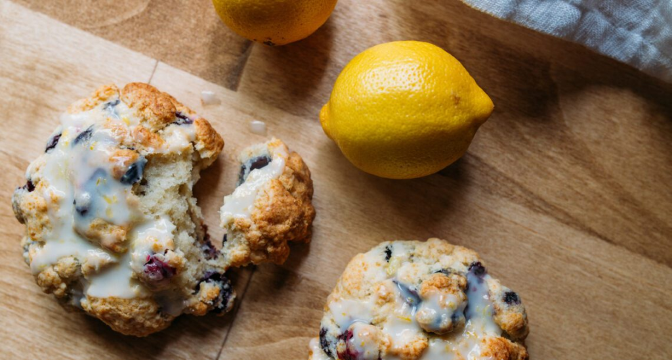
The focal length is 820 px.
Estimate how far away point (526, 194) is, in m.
0.437
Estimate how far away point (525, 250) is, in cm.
43.4
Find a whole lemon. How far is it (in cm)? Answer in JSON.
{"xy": [404, 110], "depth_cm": 38.0}
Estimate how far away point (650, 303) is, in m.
0.433
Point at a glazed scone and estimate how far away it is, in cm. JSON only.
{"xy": [125, 212], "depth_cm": 39.4}
